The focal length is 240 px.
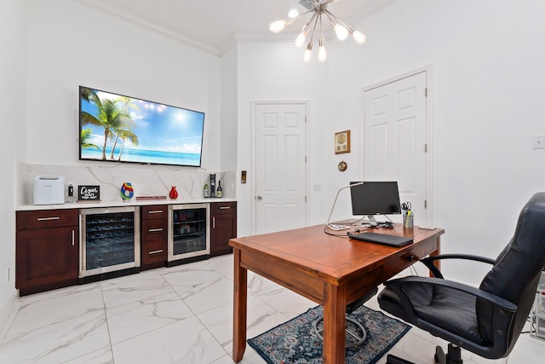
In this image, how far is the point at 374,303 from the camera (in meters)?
2.34

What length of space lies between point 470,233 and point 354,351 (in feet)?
5.81

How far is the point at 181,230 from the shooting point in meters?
3.50

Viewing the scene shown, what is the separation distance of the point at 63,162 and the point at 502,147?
492cm

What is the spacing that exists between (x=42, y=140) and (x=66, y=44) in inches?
50.8

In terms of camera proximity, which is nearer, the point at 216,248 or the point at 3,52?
the point at 3,52

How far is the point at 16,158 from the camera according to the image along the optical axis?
7.95 ft

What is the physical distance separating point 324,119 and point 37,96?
3841 millimetres

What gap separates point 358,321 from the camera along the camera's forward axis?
1985 mm

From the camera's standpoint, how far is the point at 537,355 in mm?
1644

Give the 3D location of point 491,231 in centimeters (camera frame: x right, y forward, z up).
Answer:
(211, 231, -48)

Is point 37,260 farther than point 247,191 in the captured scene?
No

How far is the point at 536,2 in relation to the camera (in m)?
2.08

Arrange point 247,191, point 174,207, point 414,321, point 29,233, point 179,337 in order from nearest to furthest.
point 414,321
point 179,337
point 29,233
point 174,207
point 247,191

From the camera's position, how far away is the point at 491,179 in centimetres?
230

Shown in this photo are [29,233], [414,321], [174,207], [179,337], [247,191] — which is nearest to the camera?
[414,321]

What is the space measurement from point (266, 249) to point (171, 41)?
413 centimetres

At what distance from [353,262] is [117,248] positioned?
2993 millimetres

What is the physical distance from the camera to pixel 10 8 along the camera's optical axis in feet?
7.21

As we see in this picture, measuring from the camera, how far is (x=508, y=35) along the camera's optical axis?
222 cm

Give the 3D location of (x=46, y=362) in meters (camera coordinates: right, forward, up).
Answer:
(-1.45, 1.54, -1.16)

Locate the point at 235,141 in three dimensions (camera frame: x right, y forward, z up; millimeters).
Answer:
(-622, 4027, 687)

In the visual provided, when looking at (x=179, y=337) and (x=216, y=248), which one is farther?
(x=216, y=248)
